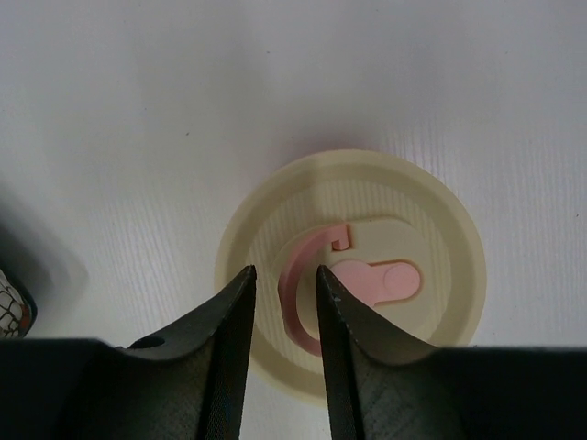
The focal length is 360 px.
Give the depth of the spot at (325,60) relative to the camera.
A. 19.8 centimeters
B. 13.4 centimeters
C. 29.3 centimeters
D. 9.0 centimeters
A

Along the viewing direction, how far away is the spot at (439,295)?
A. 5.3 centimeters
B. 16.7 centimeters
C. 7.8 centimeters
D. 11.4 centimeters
B

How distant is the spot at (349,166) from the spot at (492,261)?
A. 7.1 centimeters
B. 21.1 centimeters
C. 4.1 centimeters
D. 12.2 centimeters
D

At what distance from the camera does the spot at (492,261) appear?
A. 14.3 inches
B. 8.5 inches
B

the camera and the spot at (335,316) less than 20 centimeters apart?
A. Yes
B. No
A

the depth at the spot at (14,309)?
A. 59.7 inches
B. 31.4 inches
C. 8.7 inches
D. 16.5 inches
C

